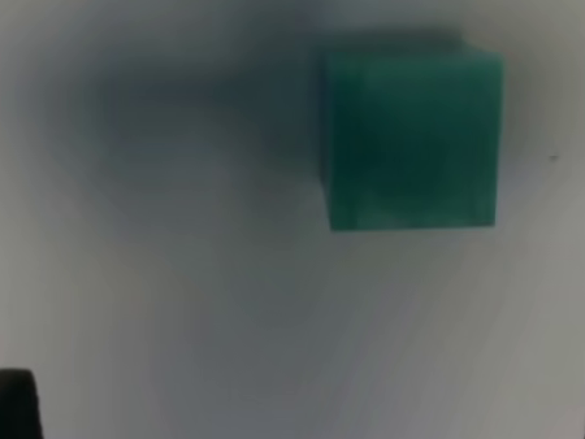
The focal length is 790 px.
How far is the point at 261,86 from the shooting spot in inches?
9.44

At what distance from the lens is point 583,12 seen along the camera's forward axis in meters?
0.237

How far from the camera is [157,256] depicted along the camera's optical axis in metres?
0.262

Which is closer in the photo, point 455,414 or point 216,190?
point 216,190

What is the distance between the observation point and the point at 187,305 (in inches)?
10.51

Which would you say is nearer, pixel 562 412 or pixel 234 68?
pixel 234 68

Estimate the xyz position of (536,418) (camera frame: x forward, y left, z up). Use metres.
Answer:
(0.285, -0.087, -0.071)

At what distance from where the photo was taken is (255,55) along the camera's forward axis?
0.776ft

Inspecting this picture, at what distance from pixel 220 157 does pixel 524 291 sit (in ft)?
0.374

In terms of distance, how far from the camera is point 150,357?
0.271m

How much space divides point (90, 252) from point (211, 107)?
64mm

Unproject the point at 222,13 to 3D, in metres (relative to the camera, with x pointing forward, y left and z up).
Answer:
(0.233, 0.021, 0.061)

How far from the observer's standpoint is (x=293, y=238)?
261mm

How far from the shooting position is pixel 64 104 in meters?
0.244

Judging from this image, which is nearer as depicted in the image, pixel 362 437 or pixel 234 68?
pixel 234 68

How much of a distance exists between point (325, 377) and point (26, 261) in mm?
108

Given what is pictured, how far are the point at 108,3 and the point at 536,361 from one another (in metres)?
0.186

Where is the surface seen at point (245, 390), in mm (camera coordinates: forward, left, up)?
(276, 16, -59)

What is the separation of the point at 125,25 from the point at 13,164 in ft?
0.190

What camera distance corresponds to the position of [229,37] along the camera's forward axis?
23.5cm
